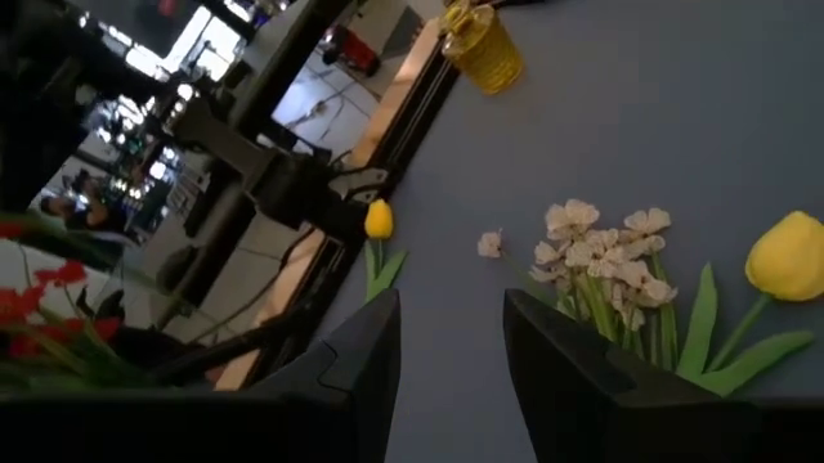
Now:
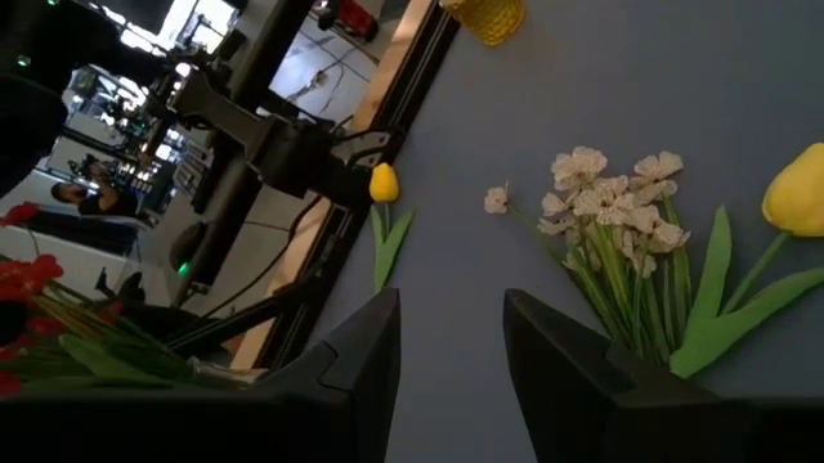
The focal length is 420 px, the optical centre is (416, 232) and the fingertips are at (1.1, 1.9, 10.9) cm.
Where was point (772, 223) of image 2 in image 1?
[755, 285]
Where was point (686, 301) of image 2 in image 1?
[673, 357]
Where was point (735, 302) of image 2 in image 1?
[720, 361]
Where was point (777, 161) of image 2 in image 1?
[761, 226]
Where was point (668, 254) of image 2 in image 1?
[656, 309]
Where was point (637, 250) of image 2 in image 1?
[626, 303]
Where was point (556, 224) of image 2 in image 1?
[548, 272]
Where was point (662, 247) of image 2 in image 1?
[650, 302]
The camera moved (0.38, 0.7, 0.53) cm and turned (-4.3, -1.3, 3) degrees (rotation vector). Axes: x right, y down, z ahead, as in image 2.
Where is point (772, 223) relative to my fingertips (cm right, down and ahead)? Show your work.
Match in image 1: (755, 285)
Lens distortion: small
With the camera's turn undone = (755, 285) rotated by (4.3, 1.3, -3) degrees = (771, 236)
Shift in y = 236 - 223 = 13 px
Pixels from centre = 236 - 232 = 4 px
Depth = (focal length * move down - pixels from centre * move ahead) / shift = (420 * 0.7 - 4 * 0.53) / 13 = (294 - 2.12) / 13 = 291.88 / 13 = 22.5 cm
Right of the camera ≈ 19.4 cm
Down from the camera ≈ -0.5 cm
Offset = (right, down, depth) - fingertips = (19.4, -0.5, 22.5) - (1.1, 1.9, 10.9) = (18.3, -2.4, 11.6) cm
Between the fingers? no
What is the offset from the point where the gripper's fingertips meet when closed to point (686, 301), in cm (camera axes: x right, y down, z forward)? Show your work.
Match in image 1: (673, 357)
Lens distortion: small
With the camera's turn undone = (673, 357) rotated by (4.3, 1.3, -3) degrees = (687, 311)
Shift in y = 311 - 301 = 10 px
Pixels from centre = 311 - 232 = 79 px
Depth = (focal length * move down - pixels from centre * move ahead) / shift = (420 * 0.7 - 79 * 0.53) / 10 = (294 - 41.87) / 10 = 252.13 / 10 = 25.2 cm
Right of the camera ≈ 16.4 cm
Down from the camera ≈ 4.2 cm
Offset = (right, down, depth) - fingertips = (16.4, 4.2, 25.2) - (1.1, 1.9, 10.9) = (15.3, 2.3, 14.3) cm
Between the fingers? no
